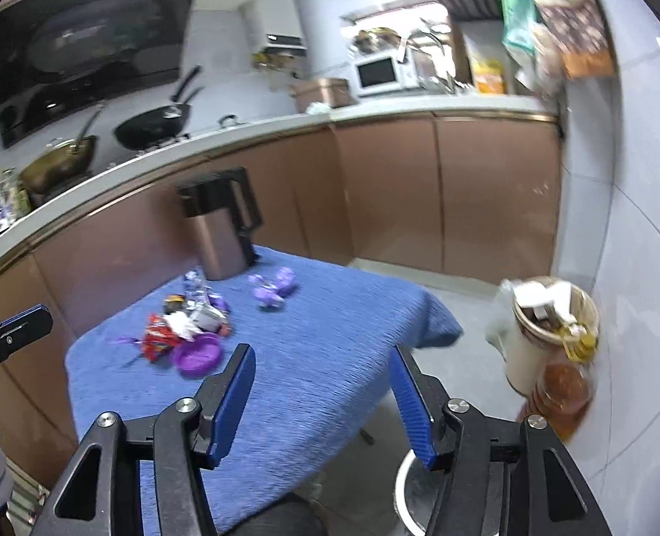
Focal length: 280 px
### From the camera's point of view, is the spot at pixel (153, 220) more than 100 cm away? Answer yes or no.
no

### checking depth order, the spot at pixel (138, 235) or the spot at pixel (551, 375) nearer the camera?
the spot at pixel (551, 375)

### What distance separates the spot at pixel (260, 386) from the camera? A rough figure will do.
34 cm

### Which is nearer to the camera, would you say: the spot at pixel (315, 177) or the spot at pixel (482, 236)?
the spot at pixel (482, 236)

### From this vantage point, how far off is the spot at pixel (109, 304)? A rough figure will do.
56 cm

